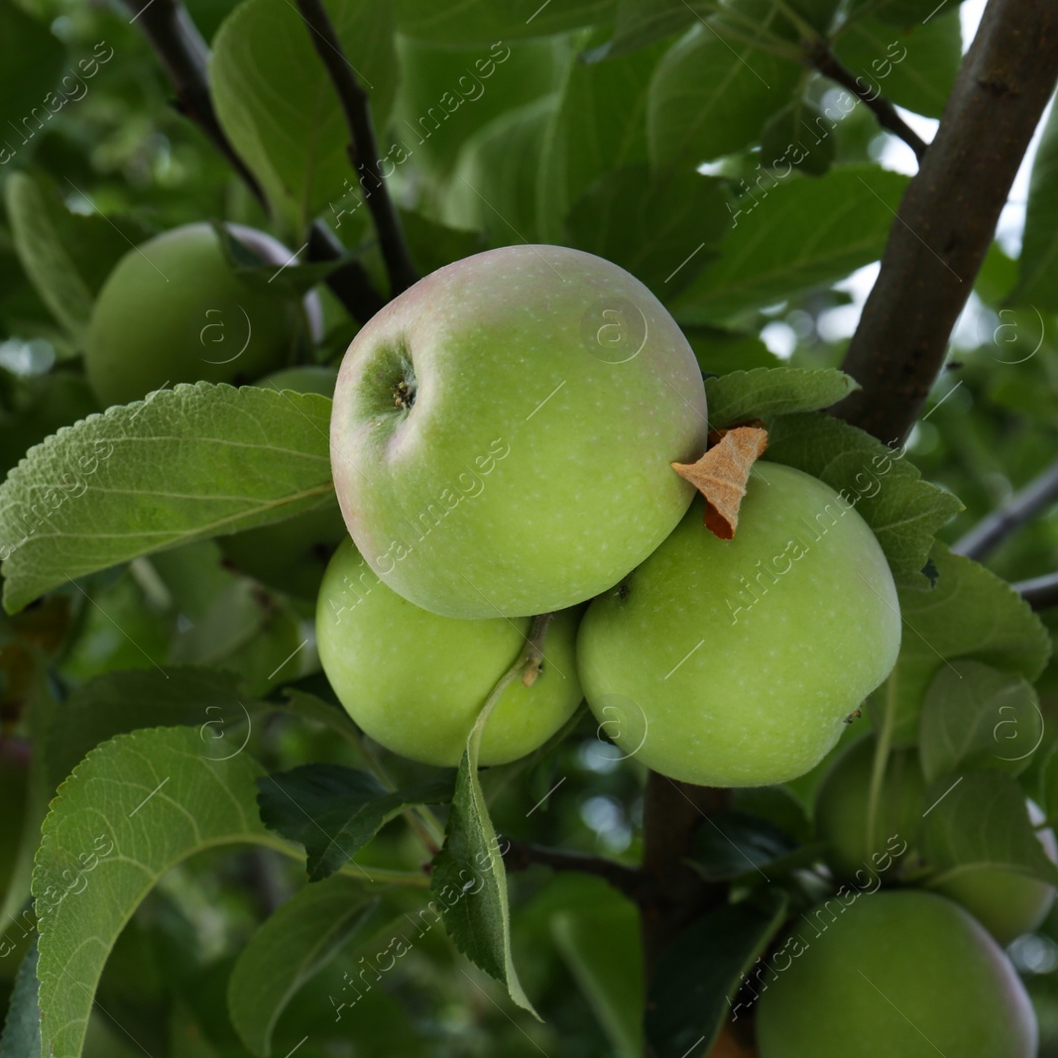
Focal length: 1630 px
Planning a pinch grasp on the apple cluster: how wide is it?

10.5 cm

